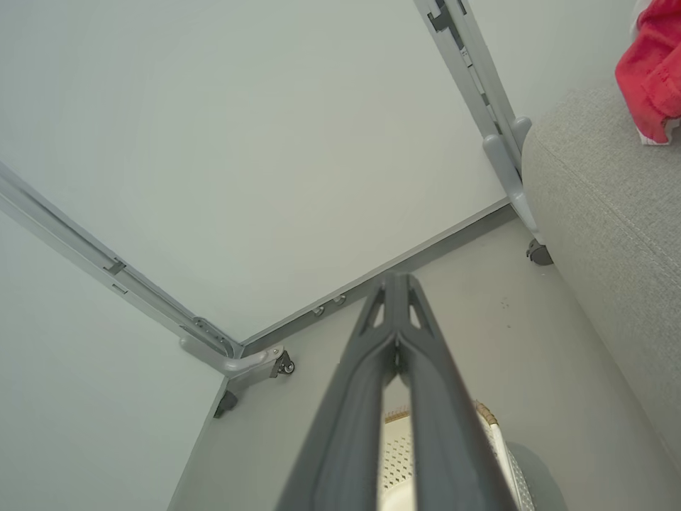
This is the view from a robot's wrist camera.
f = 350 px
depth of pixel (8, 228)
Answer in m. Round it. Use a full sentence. Relative to the camera, pixel (8, 228) sits at a depth of 0.79 m.
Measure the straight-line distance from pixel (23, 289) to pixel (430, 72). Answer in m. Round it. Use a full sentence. The direct distance between pixel (23, 289) and pixel (430, 72) works out to 0.93 m.
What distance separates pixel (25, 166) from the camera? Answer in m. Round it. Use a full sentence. Pixel (25, 166) appears at a camera distance of 0.87 m.
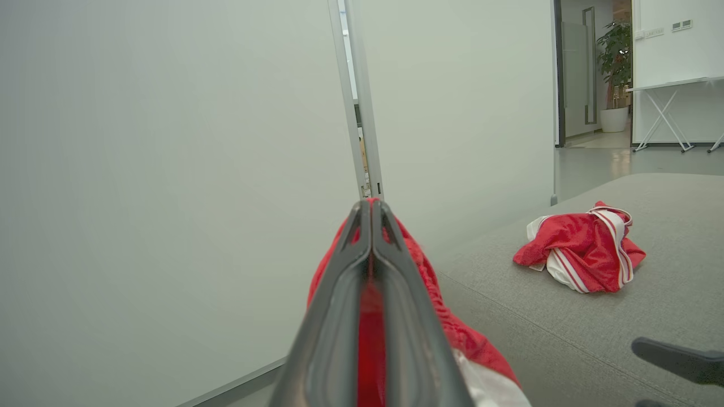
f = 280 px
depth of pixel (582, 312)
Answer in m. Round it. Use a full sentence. Relative to the camera, pixel (582, 312) sits at a depth of 0.40 m.
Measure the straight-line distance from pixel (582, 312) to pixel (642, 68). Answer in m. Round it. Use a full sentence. The direct distance between pixel (582, 312) and pixel (642, 68) works out to 4.12 m.
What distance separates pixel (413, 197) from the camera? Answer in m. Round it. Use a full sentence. Pixel (413, 197) appears at a camera distance of 0.91 m.
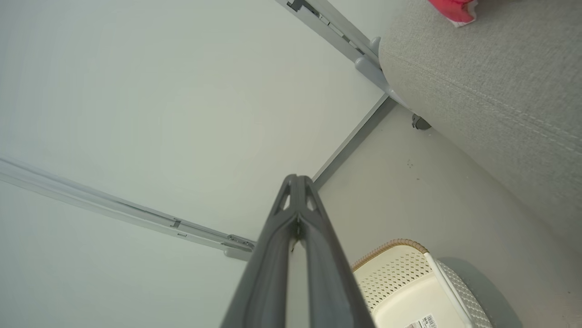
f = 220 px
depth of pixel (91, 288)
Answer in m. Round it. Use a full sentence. Relative to the camera, pixel (91, 288) sits at a depth of 0.69 m.
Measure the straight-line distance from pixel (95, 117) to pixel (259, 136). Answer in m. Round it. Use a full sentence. The direct distance between pixel (95, 117) and pixel (259, 136) works out to 0.56 m.
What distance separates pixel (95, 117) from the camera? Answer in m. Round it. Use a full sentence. Pixel (95, 117) appears at a camera distance of 0.74 m.
